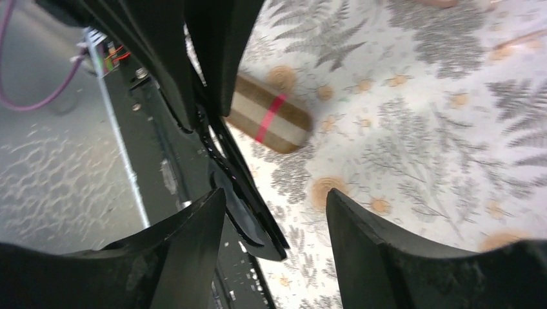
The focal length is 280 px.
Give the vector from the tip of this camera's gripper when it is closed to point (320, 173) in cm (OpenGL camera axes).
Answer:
(5.0, 0.1, -16.5)

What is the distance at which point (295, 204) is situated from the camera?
32.1cm

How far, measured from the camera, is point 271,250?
0.503 feet

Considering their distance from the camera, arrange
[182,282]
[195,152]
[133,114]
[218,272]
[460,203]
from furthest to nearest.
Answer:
[133,114] > [195,152] > [218,272] > [460,203] > [182,282]

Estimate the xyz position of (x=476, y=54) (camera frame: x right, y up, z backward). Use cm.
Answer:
(20.0, 10.4, -27.6)

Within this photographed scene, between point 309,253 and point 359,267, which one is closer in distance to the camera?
point 359,267

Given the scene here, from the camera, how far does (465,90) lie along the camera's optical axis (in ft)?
0.91

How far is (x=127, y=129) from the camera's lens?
1.325 ft

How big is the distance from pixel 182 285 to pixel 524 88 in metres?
0.33

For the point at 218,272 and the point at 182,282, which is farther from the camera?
the point at 218,272

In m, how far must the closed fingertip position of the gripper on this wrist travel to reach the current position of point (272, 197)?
0.18

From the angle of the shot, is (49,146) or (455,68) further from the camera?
(49,146)

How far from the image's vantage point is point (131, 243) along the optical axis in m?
0.08

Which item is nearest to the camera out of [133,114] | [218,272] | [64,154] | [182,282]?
[182,282]

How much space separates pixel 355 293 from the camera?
0.09 metres

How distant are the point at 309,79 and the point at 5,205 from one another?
55.7cm

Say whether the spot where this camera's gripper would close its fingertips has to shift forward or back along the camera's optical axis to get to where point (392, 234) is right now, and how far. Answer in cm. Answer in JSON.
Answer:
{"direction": "back", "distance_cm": 6.6}

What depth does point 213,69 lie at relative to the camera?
0.417 feet

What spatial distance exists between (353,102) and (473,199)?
0.501ft

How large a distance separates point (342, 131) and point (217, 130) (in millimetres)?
193

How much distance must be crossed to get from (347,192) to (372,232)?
0.737 feet

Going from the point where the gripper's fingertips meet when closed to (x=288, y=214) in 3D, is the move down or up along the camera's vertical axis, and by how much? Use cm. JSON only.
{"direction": "down", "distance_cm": 4.7}

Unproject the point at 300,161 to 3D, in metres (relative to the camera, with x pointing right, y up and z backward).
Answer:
(0.028, -0.005, -0.323)

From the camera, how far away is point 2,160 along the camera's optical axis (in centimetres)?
49.1

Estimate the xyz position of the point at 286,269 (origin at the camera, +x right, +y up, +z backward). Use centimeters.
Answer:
(1.1, -12.7, -31.7)

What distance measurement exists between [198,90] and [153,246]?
86mm

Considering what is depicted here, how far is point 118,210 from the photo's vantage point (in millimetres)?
397
